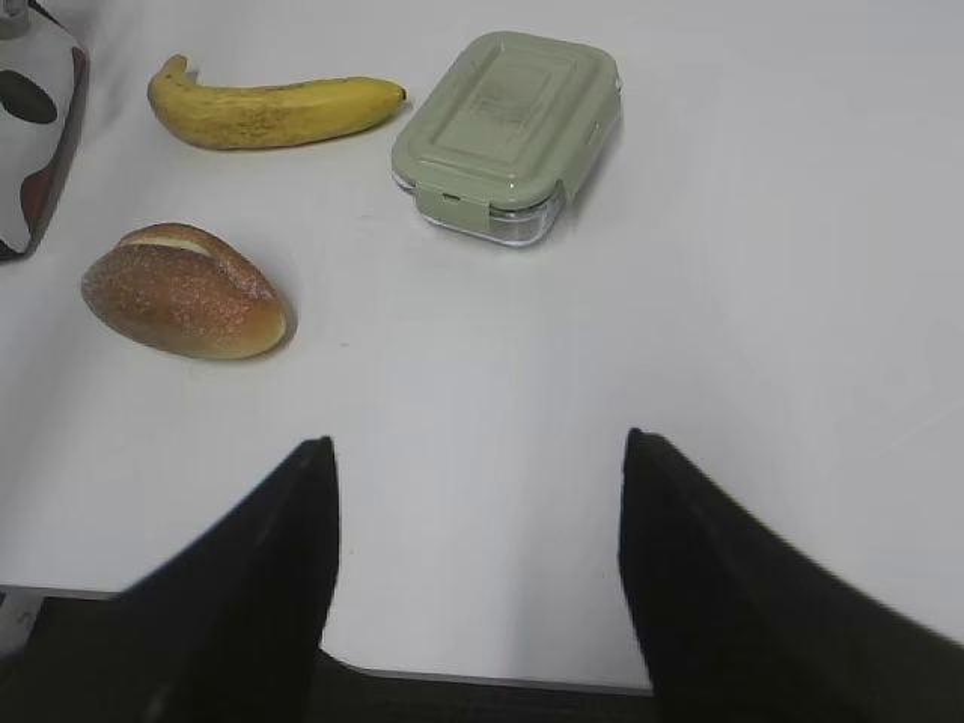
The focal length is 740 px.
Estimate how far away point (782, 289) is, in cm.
41.3
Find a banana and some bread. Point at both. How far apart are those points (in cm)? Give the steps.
Banana: pixel (268, 116), depth: about 49.3 cm
Bread: pixel (172, 286), depth: about 37.7 cm
Difference across the image: about 12.1 cm
Depth difference = 49.3 - 37.7 = 11.6 cm
Straight-line distance = sqrt(difference across the image^2 + depth difference^2) = sqrt(12.1^2 + 11.6^2) = 16.8 cm
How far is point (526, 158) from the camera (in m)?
0.404
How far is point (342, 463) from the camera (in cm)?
37.5
